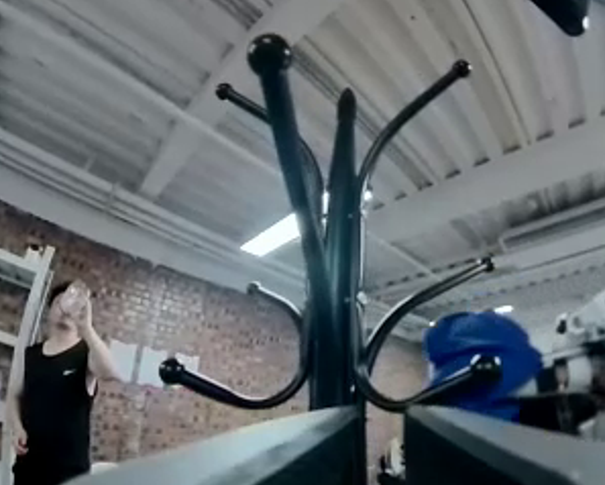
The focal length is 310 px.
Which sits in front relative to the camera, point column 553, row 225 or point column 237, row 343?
Point column 553, row 225
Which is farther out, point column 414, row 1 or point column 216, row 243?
Point column 216, row 243
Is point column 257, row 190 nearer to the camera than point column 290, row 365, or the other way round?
Point column 257, row 190
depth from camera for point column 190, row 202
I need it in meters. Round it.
Around 2.7 metres
